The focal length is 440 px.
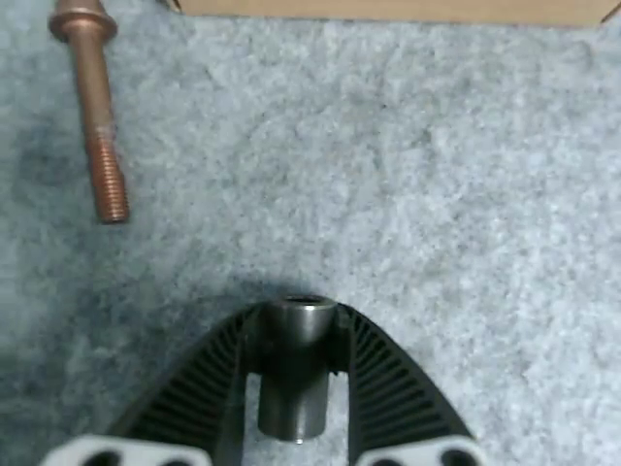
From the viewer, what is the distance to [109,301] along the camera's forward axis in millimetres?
134

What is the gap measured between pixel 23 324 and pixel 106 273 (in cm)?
2.8

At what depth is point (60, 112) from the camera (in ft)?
0.476

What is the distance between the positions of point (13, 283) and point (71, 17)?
0.280 feet

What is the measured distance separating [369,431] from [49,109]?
0.141 meters

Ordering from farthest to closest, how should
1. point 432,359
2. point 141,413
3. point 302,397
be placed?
point 432,359
point 302,397
point 141,413

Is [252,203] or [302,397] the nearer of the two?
[302,397]

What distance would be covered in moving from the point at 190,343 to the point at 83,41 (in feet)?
0.332

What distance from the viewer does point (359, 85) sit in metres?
0.147

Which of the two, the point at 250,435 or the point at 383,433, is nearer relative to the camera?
the point at 383,433

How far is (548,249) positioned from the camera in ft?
0.449

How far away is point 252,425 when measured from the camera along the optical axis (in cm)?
12.8

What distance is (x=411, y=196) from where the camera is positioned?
13.9 cm

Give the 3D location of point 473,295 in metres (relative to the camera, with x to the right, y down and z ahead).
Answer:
(0.046, 0.019, 0.134)

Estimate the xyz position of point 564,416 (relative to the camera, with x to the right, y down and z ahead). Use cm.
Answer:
(7.1, 5.4, 12.9)

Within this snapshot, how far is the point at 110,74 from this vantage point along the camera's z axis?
14.7cm

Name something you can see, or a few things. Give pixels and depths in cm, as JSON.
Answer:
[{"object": "dark metal sleeve", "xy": [293, 380], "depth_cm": 10.8}]

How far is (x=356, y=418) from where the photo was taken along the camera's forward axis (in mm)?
83
